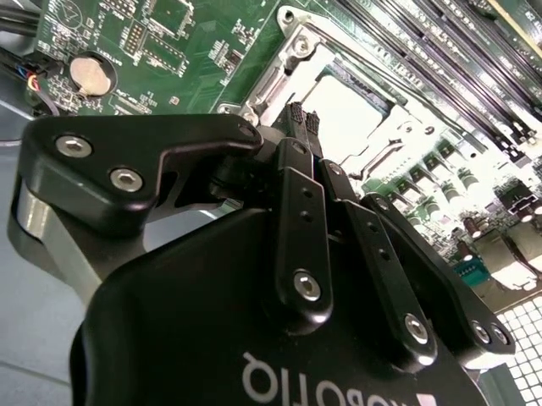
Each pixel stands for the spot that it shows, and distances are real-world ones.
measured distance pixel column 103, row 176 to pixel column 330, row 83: 4.7 inches
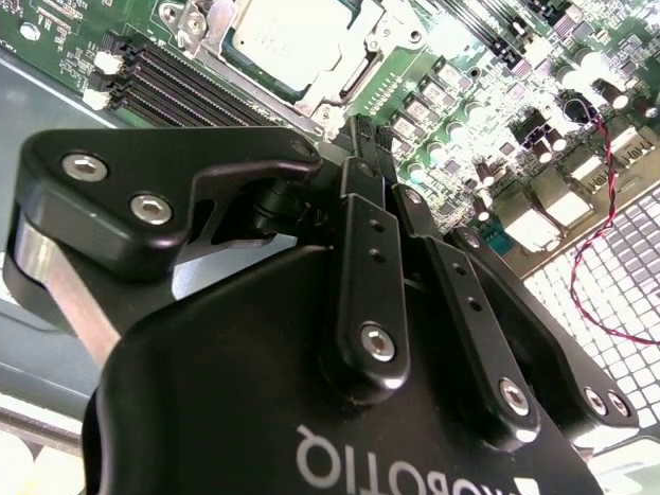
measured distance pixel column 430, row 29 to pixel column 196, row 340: 6.7 inches
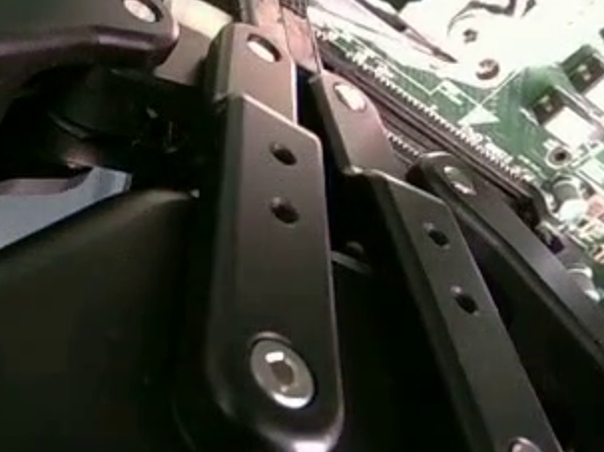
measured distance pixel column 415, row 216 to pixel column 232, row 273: 1.5 inches
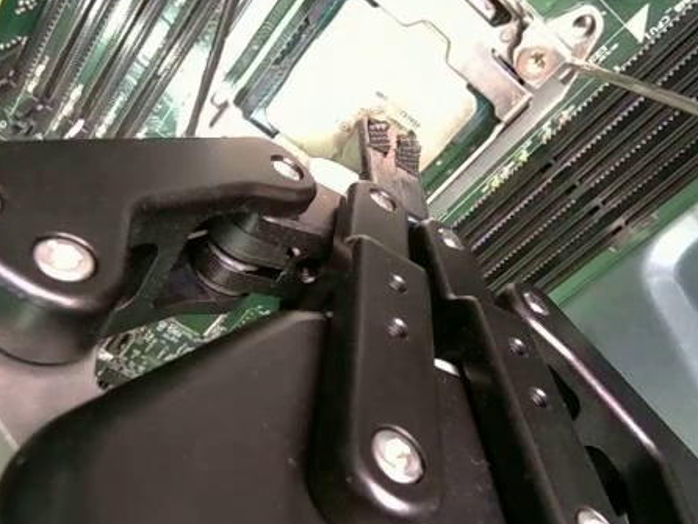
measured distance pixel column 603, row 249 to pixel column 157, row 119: 5.2 inches
